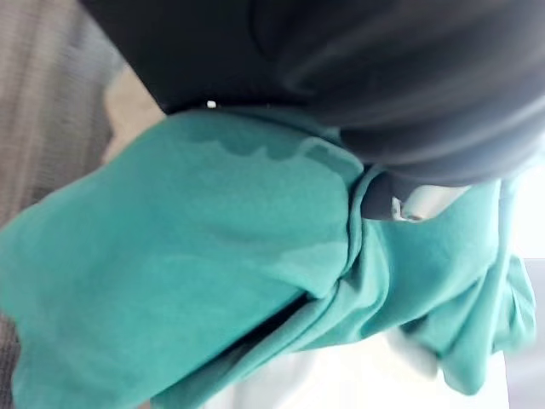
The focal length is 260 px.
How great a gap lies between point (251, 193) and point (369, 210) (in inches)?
1.70

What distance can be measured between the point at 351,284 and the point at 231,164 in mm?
67

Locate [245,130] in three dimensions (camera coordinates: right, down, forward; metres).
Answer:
(-0.010, -0.024, 0.076)

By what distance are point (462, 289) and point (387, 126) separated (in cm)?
11.6

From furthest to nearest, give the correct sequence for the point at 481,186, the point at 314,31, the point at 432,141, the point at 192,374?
1. the point at 481,186
2. the point at 192,374
3. the point at 432,141
4. the point at 314,31

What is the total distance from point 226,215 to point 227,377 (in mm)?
75

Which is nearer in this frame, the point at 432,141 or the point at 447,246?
the point at 432,141

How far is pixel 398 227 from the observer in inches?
4.43

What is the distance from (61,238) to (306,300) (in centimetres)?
7.7

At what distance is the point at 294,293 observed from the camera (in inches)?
3.40

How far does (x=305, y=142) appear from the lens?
8.0 centimetres

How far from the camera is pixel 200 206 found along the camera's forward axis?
7.4cm

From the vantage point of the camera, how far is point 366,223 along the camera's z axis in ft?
0.34

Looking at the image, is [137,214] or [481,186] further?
[481,186]

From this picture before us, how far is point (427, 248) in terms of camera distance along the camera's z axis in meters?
0.12

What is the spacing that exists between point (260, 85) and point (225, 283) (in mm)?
57

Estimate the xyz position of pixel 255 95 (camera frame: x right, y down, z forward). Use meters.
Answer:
(-0.006, -0.031, 0.067)

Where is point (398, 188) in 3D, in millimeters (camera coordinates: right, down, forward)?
(38, -8, 82)

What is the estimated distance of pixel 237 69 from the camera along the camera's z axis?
60 mm

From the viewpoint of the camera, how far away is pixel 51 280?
0.235ft

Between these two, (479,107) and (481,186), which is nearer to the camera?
(479,107)

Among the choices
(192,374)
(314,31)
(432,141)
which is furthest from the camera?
(192,374)

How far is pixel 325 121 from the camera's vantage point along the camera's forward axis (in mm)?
65
